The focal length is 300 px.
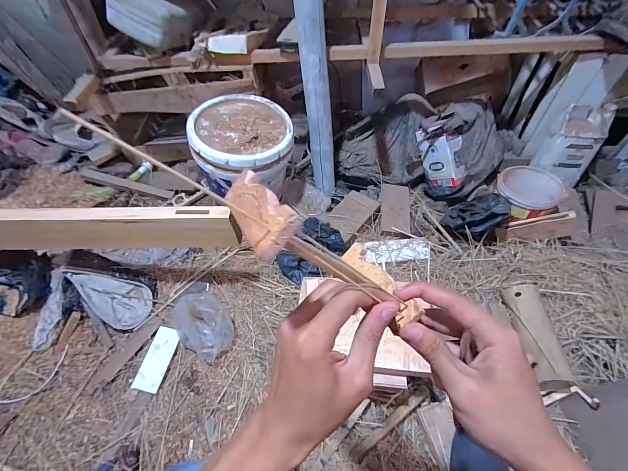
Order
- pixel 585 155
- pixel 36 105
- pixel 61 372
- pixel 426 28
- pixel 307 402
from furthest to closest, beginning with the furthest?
pixel 36 105 → pixel 426 28 → pixel 585 155 → pixel 61 372 → pixel 307 402

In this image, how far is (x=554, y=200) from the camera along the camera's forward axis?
2.936 ft

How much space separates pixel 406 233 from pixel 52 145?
1349 millimetres

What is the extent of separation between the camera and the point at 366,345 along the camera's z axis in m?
0.213

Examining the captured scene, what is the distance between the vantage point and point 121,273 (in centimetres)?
87.6

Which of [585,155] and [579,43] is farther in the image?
[585,155]

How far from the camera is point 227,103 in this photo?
92.3cm

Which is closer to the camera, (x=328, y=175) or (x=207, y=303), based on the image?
(x=207, y=303)

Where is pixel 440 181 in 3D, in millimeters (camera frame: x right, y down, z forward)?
(449, -191, 1075)

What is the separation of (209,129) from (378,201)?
0.600 m

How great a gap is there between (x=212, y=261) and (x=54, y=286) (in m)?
0.415

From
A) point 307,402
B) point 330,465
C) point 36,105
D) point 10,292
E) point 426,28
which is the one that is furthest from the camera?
point 36,105

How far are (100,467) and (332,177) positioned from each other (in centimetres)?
98.2

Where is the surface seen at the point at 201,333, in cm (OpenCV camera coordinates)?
(-28.9, 25.1, 77.8)

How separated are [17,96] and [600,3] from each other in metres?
2.102

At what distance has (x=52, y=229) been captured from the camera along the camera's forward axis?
0.913 metres

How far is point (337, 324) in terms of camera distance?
200 millimetres

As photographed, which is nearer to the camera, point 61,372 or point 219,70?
point 61,372

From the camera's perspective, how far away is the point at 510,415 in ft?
0.632

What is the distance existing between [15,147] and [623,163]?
224.4cm

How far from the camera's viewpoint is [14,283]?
2.770 ft

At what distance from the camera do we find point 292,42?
2.871 feet

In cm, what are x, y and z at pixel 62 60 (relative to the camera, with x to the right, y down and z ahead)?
(-109.0, -75.9, 131.7)
